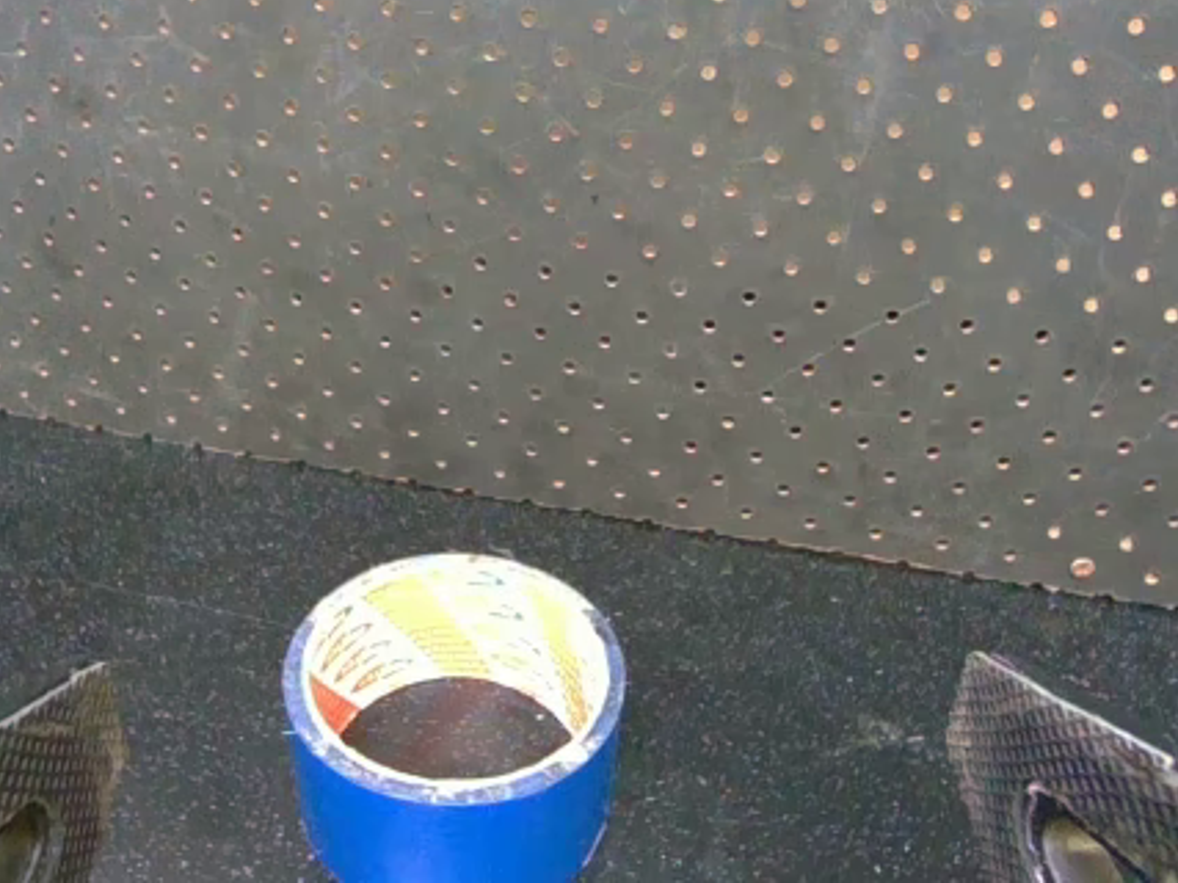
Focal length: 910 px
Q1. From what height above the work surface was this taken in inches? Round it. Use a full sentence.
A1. The lens's height over the work surface is 9 inches.

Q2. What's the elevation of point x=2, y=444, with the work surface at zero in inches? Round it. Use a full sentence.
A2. Measured up from the work surface, point x=2, y=444 is at 0 inches.

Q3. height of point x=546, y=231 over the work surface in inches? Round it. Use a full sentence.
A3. Measured up from the work surface, point x=546, y=231 is at 5 inches.

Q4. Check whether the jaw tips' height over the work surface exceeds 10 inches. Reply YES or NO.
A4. NO.

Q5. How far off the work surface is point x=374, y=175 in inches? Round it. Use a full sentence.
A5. Measured up from the work surface, point x=374, y=175 is at 5 inches.

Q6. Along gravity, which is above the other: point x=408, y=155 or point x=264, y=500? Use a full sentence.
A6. Of point x=408, y=155 and point x=264, y=500, point x=408, y=155 is higher.

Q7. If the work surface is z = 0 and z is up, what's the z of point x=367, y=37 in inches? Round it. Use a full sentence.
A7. Measured up from the work surface, point x=367, y=37 is at 7 inches.

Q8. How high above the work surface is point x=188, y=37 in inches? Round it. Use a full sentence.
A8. Relative to the work surface, the height of point x=188, y=37 is 7 inches.

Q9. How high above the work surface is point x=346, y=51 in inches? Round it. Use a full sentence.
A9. Point x=346, y=51 is 7 inches above the work surface.

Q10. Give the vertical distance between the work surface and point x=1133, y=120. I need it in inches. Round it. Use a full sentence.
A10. Relative to the work surface, the height of point x=1133, y=120 is 7 inches.

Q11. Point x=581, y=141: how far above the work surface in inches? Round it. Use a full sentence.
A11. Point x=581, y=141 is 6 inches above the work surface.

